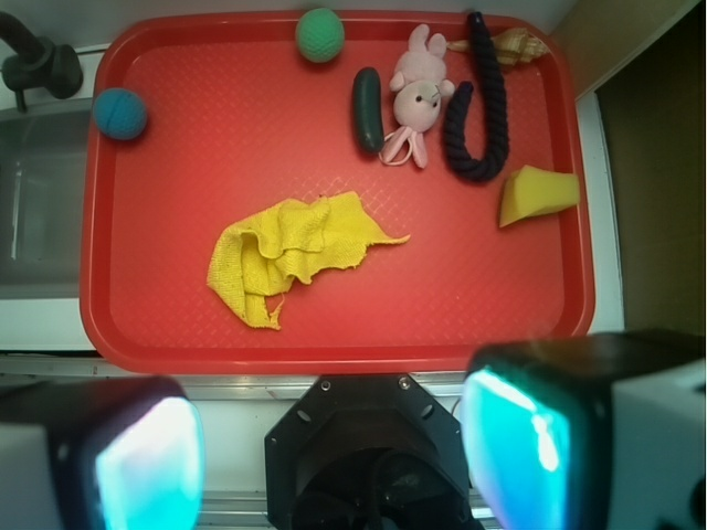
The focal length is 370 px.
- What's the depth to the yellow cloth at <285, 257>?
- 0.238 meters
- What's the depth to pixel <263, 502>?
- 0.261 meters
- What's the depth to pixel <49, 321>?
- 0.268 meters
- What's the depth to pixel <460, 229>?
- 0.282 meters
- What's the depth to pixel <148, 161>?
- 0.277 meters
- What's the depth to pixel <546, 235>?
- 0.285 meters
